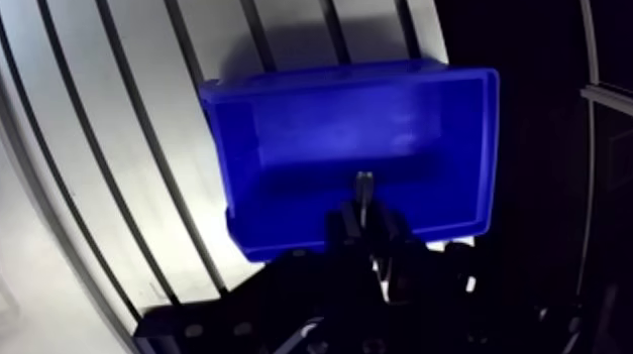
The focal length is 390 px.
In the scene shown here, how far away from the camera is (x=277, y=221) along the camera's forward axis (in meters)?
0.253

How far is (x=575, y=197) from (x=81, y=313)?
178.7 cm

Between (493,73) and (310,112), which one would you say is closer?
(493,73)

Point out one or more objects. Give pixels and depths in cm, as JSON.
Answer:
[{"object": "small grey bolt", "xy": [364, 185], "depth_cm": 17.3}]

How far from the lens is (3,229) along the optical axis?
27.9 cm

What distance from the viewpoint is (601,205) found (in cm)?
147.1

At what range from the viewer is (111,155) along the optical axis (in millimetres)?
270

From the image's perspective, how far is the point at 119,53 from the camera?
24.6cm

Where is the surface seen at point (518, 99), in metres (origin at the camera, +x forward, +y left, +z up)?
(1.254, -0.738, 0.280)

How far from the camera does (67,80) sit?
24.7 centimetres

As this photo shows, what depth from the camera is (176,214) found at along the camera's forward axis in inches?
11.54

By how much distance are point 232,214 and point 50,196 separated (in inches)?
6.95

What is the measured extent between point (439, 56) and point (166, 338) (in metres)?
0.330

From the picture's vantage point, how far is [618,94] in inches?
44.17

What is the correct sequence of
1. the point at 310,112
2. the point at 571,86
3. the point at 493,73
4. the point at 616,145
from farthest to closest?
the point at 616,145, the point at 571,86, the point at 310,112, the point at 493,73

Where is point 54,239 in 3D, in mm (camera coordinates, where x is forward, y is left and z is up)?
(283, 232, -56)

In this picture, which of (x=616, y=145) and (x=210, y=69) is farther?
(x=616, y=145)

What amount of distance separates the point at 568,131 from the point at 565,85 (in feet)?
0.636
